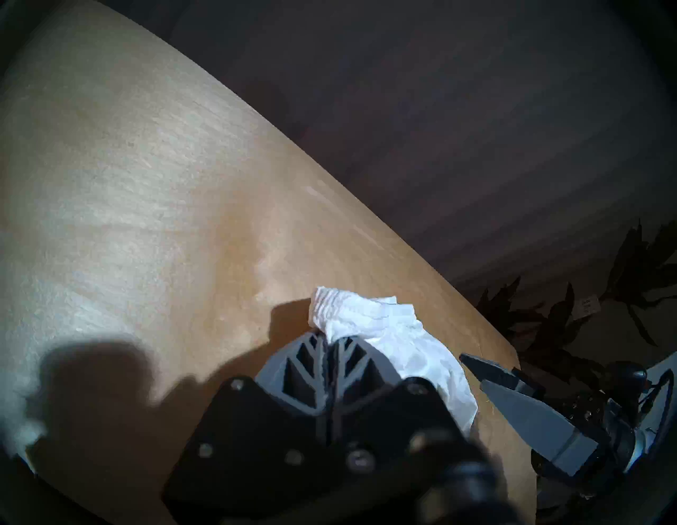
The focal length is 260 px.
Q1. Which is nearest the camera out of the point at (333, 351) and the white fabric @ (385, 322)?
A1. The point at (333, 351)

Q2. Say whether the point at (384, 294) is located less than 500 millimeters from the camera that shot this. Return a boolean.
A2. True

Q3. Give the depth of the point at (535, 311) relative to the camera.
A3. About 1001 millimeters

Q4. Quick one: the point at (509, 121) nearer the lens than the point at (418, 468)? Return a boolean.
A4. False

Q5. Estimate the depth separation of the point at (513, 168) relative to the point at (205, 294).
A5. About 653 millimeters

Q6. Length of the straight line joining the point at (535, 311) and the white fabric @ (385, 322)?
A6. About 1209 millimeters

Q7. What is the distance between the point at (205, 294) and the point at (418, 468), measured point to point?
A7. About 113 millimeters

Q8. Distance between the point at (509, 121) and the point at (333, 351) please
A8. About 880 millimeters

